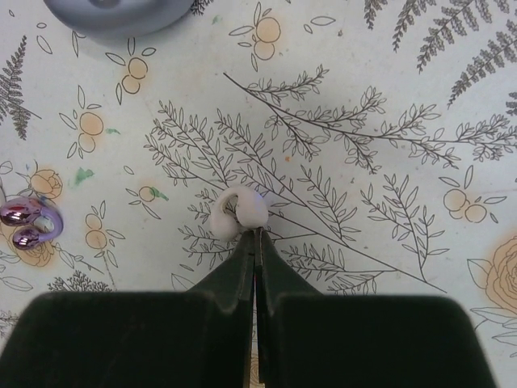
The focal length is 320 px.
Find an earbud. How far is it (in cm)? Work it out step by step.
Location: (252, 213)
Opposite edges: (210, 222), (264, 199)
Size in the image = sqrt((264 - 210)^2 + (222 - 199)^2) = 59 px
Real size ≈ 2.8 cm
Distance = focal length * real size / size in the image = 320 * 2.8 / 59 = 15.2 cm
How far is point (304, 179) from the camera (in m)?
0.142
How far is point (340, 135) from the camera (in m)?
0.135
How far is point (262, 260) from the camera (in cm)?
10.4
